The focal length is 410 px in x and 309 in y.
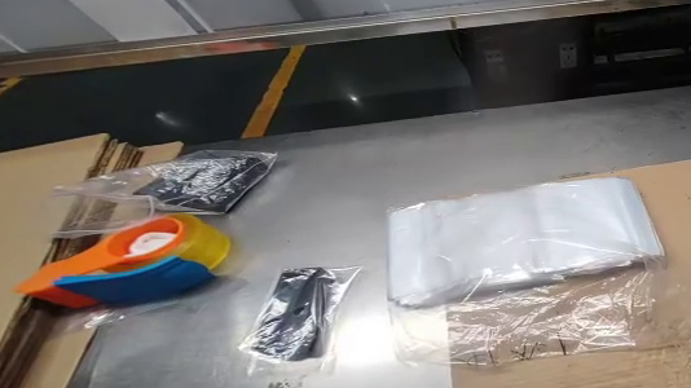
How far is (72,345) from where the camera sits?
2.055 feet

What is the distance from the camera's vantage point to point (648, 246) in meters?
0.349

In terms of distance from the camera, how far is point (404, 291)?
1.503ft

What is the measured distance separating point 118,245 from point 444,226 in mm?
379

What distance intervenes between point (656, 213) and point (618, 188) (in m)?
0.062

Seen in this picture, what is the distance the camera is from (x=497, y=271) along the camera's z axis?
411mm

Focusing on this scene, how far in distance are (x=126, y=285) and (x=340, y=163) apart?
1.044ft

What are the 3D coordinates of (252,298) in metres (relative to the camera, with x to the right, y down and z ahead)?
(-0.101, 0.162, 0.566)

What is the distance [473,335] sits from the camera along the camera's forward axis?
387 millimetres

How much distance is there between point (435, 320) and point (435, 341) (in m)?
0.029

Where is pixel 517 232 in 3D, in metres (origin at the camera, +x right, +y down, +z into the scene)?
(0.169, 0.051, 0.427)

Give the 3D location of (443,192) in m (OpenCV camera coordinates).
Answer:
(0.121, -0.007, 0.588)

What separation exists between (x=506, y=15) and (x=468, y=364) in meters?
0.573

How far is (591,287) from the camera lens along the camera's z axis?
36.1 centimetres

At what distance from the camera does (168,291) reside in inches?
24.53

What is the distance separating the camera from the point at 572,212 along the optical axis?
16.47 inches

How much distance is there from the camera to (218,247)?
25.61 inches
